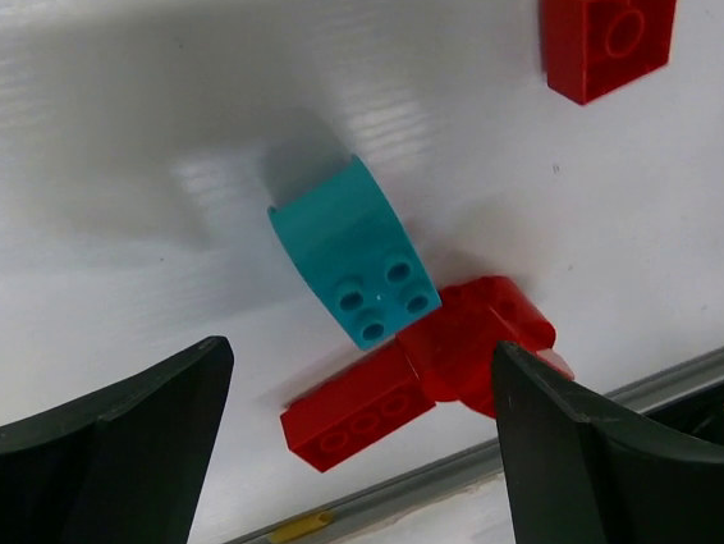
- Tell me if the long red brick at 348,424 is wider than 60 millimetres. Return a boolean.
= false
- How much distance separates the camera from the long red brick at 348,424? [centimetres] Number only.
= 22.3
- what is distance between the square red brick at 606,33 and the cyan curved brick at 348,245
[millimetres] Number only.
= 96
